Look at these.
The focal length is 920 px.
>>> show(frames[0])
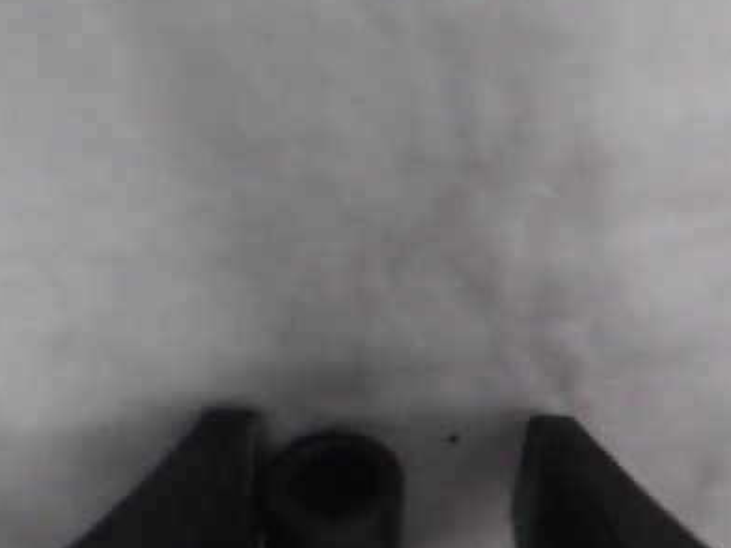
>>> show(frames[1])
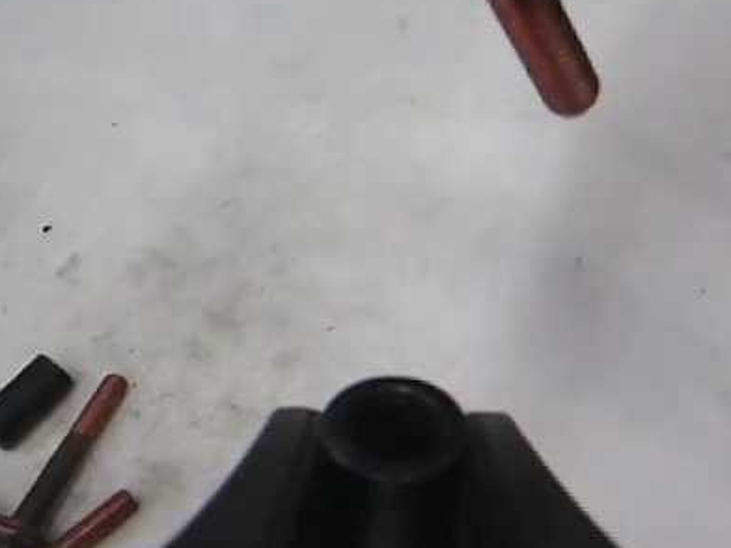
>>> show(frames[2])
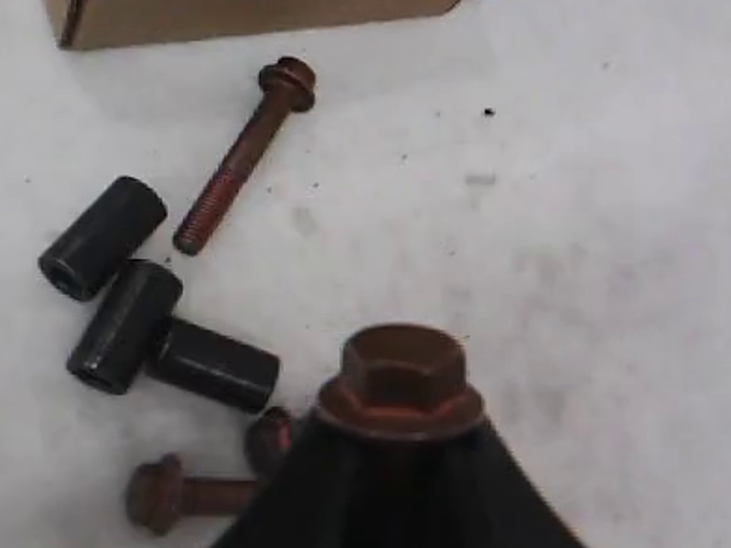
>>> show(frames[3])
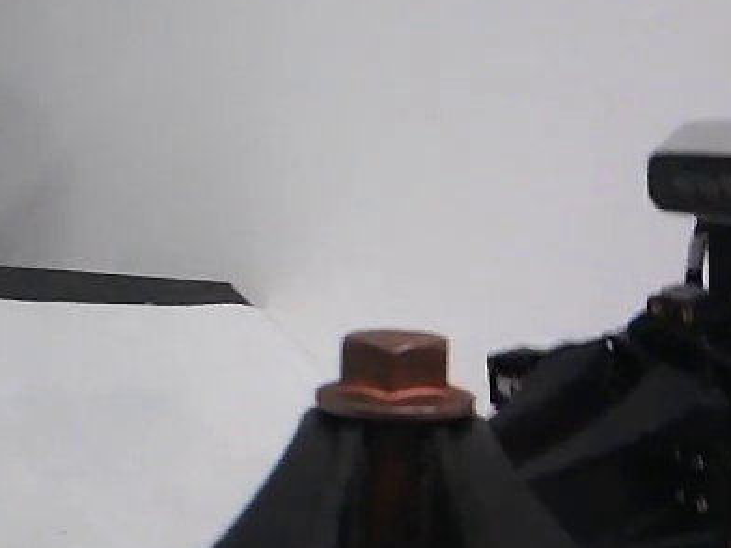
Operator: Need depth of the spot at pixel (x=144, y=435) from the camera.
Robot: 0.659 m
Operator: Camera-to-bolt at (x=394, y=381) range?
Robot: 0.112 m
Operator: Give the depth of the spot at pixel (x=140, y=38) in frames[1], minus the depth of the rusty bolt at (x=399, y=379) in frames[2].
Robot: 0.411 m
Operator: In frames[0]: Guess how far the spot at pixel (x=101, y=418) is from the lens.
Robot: 0.116 m
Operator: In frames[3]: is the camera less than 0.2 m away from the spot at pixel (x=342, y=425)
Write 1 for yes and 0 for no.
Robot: 1
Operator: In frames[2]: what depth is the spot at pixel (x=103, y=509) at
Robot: 0.241 m
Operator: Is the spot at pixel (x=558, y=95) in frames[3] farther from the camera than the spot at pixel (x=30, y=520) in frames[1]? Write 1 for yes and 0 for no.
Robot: 1
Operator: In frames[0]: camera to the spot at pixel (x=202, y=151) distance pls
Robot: 0.102 m
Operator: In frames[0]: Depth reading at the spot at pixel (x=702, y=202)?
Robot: 0.115 m
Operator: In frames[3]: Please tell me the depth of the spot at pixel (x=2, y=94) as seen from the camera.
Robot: 1.144 m
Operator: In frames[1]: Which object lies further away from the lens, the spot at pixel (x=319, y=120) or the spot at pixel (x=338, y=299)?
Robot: The spot at pixel (x=319, y=120)
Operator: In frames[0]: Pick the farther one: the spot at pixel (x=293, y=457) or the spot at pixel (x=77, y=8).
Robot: The spot at pixel (x=293, y=457)
